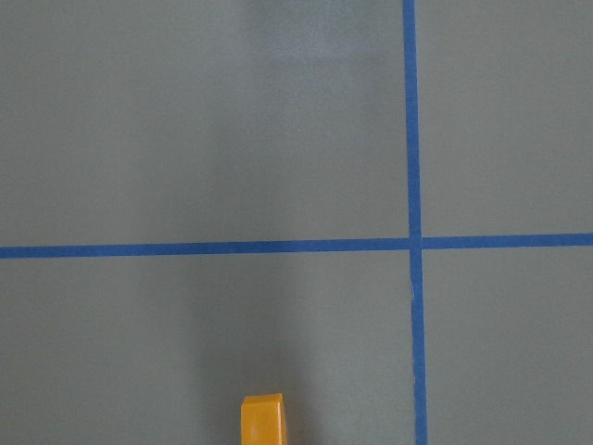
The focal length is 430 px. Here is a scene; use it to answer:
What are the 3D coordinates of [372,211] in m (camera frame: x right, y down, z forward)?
(0.062, -0.008, 0.357)

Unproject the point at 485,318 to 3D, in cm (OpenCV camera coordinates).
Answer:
(15.4, 8.0, 35.1)

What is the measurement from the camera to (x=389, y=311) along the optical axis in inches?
13.94

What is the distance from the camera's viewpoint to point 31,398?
0.365m

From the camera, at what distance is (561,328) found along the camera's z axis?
0.348 m

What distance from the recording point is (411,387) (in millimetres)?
351

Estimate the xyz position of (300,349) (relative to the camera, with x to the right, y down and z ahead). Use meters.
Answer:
(0.002, 0.106, 0.357)

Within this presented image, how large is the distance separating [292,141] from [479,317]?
0.212 metres

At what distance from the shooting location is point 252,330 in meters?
0.359

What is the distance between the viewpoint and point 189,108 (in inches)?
14.45

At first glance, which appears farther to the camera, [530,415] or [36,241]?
[36,241]

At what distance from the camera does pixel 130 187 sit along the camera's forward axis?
1.205 feet

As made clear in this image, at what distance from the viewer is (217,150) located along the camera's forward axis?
0.365m

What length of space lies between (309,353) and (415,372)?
88 millimetres

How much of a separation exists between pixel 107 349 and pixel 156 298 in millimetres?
60

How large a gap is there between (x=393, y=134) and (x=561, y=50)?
0.155 metres

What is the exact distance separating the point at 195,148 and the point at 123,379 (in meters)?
0.205

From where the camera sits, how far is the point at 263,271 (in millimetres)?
360

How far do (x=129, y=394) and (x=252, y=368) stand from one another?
10.7 cm
